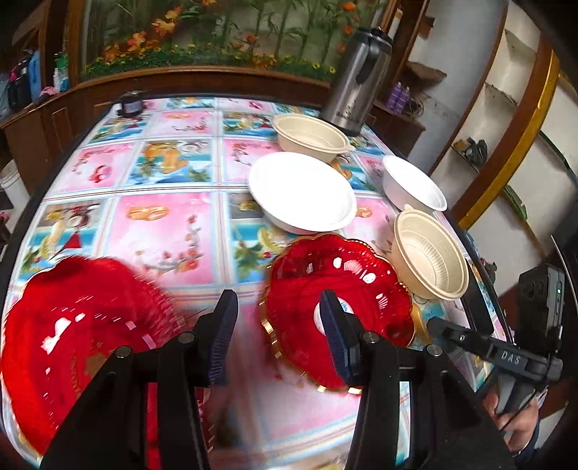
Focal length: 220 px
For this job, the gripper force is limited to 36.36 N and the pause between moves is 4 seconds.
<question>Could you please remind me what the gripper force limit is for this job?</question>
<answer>The gripper force is limited to 36.36 N.</answer>
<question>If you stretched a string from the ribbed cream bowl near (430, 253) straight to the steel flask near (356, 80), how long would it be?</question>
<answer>About 40.2 centimeters</answer>
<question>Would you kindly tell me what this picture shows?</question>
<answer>It shows a table with a colourful patterned cover holding red, white and cream bowls and a tall metal flask, with dark gripper fingers in the foreground and a second gripper held by a hand at the right.</answer>
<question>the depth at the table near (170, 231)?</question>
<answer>About 22.5 centimeters</answer>
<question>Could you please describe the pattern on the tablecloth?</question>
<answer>It has a patchwork of pastel squares, mostly pink and blue, printed with flowers and other small pictures.</answer>
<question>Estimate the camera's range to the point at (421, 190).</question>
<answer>About 38.4 centimeters</answer>
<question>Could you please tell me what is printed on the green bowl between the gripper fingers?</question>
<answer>The bowl between the gripper fingers is actually red rather than green, and a white round mark is visible inside it.</answer>
